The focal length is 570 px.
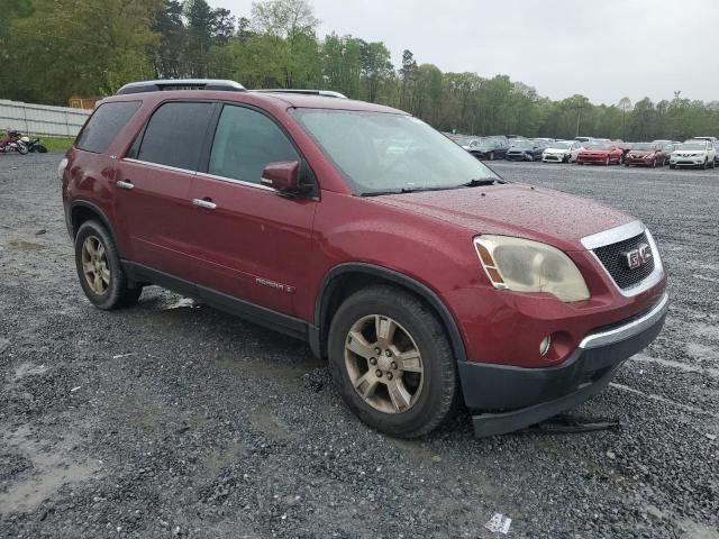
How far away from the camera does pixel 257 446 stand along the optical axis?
9.91ft

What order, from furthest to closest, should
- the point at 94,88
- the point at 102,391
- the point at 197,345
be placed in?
the point at 94,88, the point at 197,345, the point at 102,391

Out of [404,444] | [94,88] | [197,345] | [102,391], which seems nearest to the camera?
[404,444]

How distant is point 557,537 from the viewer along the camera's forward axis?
7.86 feet

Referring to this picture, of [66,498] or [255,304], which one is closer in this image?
[66,498]

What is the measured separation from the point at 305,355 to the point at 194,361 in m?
0.79

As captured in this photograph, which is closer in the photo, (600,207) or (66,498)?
(66,498)

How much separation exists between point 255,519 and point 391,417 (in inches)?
36.1

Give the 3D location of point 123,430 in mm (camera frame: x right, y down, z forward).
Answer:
(-1307, 891, 3158)

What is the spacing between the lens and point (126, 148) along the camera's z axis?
15.2 feet

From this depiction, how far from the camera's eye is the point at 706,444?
310 centimetres

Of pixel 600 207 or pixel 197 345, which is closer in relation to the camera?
pixel 600 207

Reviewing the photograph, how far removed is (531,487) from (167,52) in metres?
86.4

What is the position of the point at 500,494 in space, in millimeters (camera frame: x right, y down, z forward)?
(662, 1058, 2684)

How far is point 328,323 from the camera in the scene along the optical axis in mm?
3428

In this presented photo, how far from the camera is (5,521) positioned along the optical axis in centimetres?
243

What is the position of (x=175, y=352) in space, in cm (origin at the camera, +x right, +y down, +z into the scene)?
(-137, 61, 425)

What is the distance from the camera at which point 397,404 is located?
3057 mm

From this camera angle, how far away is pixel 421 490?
269 centimetres

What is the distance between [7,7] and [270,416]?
73.5 m

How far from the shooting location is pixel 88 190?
16.1 feet

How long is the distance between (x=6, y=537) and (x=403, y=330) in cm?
194

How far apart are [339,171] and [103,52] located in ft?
189
